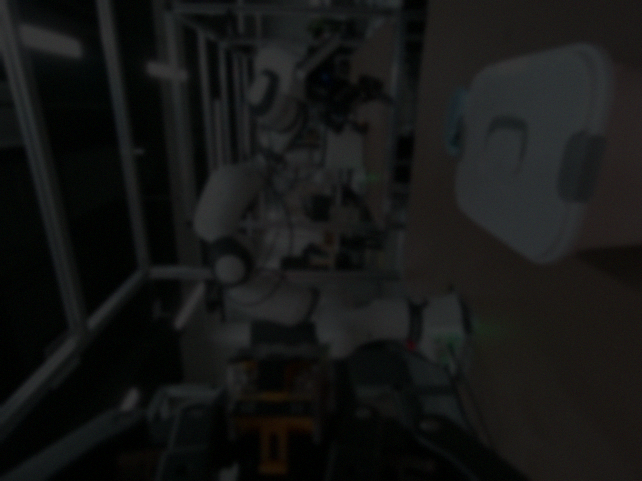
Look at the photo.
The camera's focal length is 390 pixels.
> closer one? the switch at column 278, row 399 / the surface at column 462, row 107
The switch at column 278, row 399.
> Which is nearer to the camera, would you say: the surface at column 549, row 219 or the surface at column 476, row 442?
The surface at column 476, row 442.
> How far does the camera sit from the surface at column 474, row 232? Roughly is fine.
Approx. 99 centimetres.
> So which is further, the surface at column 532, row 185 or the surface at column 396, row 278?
The surface at column 396, row 278.
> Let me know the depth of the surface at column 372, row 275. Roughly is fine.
Approx. 190 centimetres.
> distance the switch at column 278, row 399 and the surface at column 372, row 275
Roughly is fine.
Approx. 181 centimetres.
